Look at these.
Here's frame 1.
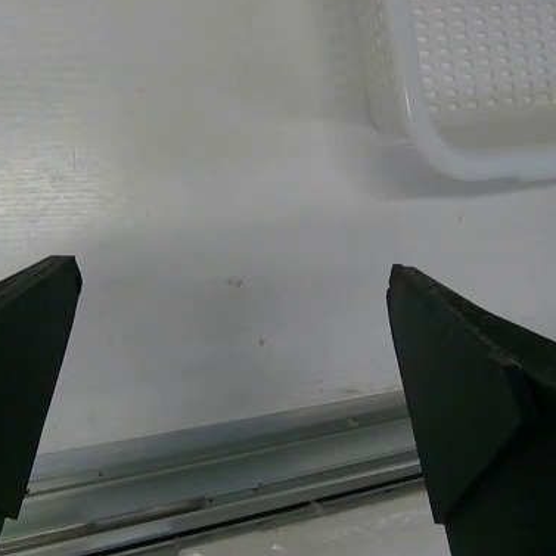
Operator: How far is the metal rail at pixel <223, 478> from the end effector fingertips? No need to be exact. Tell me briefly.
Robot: About 25 centimeters straight-line.
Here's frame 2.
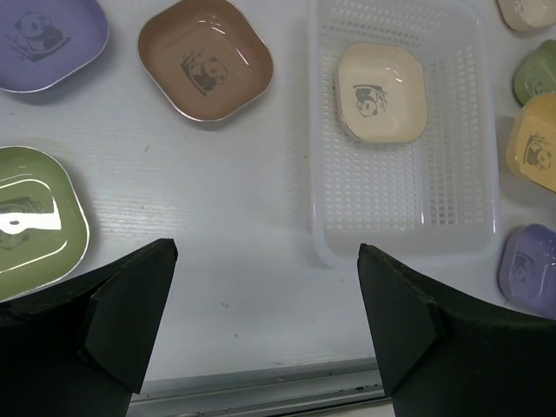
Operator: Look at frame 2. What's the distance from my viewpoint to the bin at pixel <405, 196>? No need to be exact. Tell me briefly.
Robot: Roughly 51 centimeters.
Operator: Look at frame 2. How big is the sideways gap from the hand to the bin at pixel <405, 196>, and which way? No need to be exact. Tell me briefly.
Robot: Approximately 20 centimeters right.
